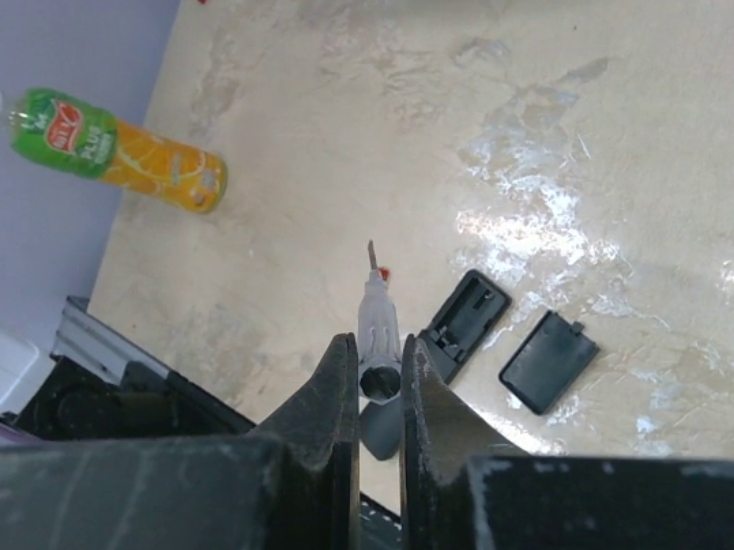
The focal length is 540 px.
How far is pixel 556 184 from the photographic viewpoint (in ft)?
1.14

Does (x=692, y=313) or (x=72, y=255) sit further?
(x=72, y=255)

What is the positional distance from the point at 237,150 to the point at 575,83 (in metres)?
0.35

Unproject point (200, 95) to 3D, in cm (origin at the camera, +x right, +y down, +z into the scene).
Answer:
(-19.2, -20.7, 62.9)

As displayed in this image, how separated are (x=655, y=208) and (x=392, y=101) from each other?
0.23 meters

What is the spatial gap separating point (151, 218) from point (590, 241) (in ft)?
1.68

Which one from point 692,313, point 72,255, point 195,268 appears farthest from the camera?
point 72,255

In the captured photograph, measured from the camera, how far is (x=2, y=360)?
40.8 cm

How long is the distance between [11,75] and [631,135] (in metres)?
0.65

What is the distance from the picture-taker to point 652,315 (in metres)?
0.30

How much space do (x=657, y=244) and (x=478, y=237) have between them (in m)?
0.12

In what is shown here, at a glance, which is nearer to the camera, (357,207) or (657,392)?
(657,392)

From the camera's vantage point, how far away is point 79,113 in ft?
1.48

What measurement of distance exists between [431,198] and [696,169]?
0.18 m

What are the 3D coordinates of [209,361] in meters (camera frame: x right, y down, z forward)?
(-0.156, 0.086, 0.534)

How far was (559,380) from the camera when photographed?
0.32 metres

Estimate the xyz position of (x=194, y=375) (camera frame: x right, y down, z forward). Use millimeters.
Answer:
(-174, 101, 544)

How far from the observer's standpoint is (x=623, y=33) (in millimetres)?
338

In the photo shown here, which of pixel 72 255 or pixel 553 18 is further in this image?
pixel 72 255

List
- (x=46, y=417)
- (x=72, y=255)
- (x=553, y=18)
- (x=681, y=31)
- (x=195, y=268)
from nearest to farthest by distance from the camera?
(x=681, y=31), (x=553, y=18), (x=46, y=417), (x=195, y=268), (x=72, y=255)

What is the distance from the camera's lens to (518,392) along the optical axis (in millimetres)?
331

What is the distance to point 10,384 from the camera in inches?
16.18

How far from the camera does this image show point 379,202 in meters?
0.44
